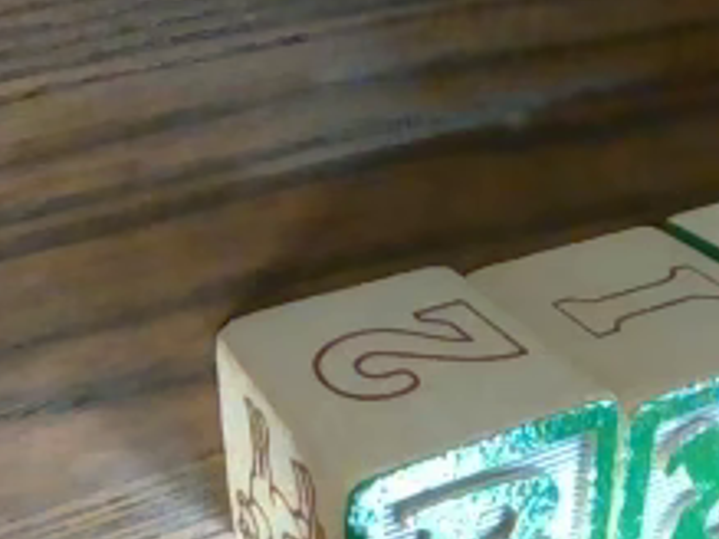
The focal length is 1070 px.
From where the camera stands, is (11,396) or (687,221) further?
(687,221)

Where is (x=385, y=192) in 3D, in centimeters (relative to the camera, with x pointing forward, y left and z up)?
(11.7, -0.3, 0.8)

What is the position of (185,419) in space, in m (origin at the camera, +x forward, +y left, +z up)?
(0.117, 0.019, -0.016)

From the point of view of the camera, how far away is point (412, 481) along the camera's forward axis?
9.2cm

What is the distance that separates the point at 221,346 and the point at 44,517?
0.027m

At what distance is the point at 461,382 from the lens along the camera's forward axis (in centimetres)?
10.2

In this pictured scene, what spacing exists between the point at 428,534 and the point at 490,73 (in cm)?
5.1

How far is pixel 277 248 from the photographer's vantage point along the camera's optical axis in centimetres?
11.3

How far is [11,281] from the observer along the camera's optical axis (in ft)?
0.333

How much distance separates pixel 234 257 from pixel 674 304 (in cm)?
4.8

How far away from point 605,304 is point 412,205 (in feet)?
0.079

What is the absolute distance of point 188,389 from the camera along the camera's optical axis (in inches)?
4.54

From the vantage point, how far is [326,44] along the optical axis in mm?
107

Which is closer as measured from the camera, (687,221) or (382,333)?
(382,333)

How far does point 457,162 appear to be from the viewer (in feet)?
0.393

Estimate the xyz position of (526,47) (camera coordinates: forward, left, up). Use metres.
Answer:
(0.118, -0.018, 0.025)

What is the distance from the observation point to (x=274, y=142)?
0.108 metres

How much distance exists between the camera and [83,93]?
0.097 metres

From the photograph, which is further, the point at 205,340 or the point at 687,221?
the point at 687,221

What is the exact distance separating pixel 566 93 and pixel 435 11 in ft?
0.069

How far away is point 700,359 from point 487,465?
0.091ft
